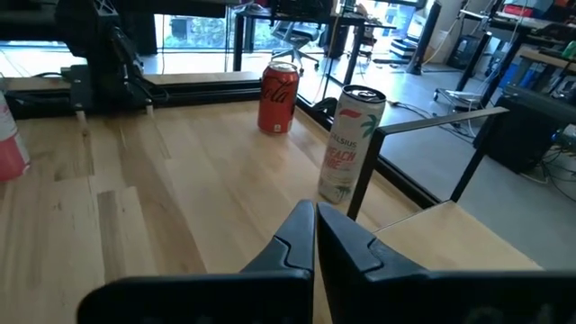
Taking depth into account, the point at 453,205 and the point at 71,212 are 46.6cm apart.
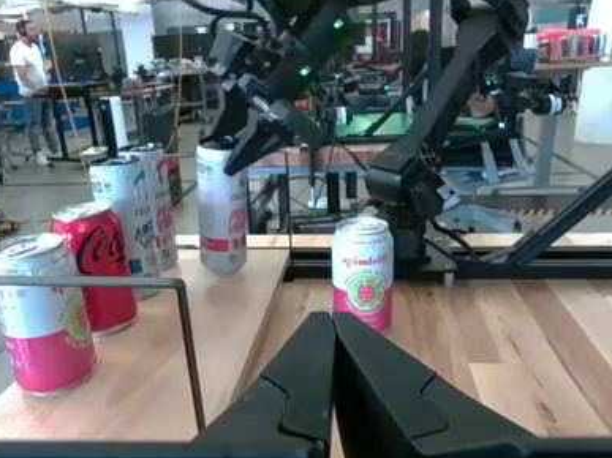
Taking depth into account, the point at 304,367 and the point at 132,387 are 38.5cm apart.
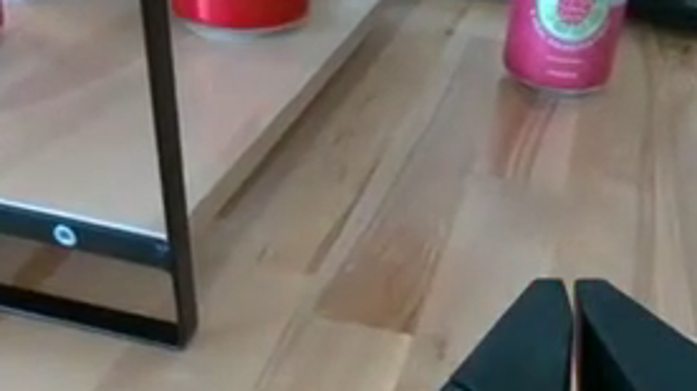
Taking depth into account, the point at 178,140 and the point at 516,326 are 17.8cm apart.
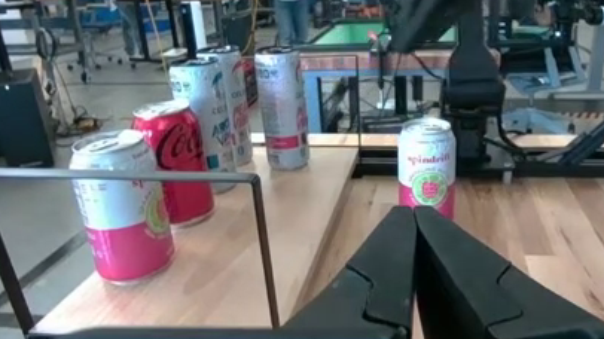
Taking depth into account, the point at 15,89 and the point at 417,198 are 343.4cm apart.
